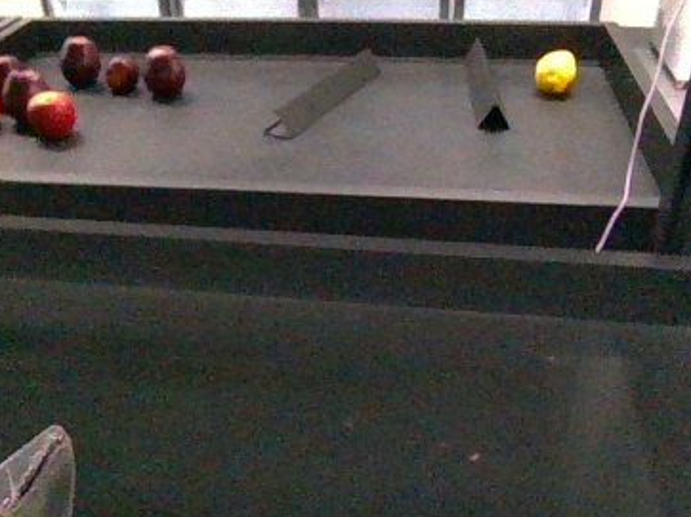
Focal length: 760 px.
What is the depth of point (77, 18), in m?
1.559
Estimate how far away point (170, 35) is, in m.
1.545
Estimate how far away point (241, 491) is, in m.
0.613
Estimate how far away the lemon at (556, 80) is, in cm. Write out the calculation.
Real size ≈ 8.4 cm
Edges: (556, 50), (556, 98)
Size in the image = 98 - 50 = 48 px
Distance from the camera = focal length × real size / size in the image = 760 × 8.4 / 48 = 133.0 cm
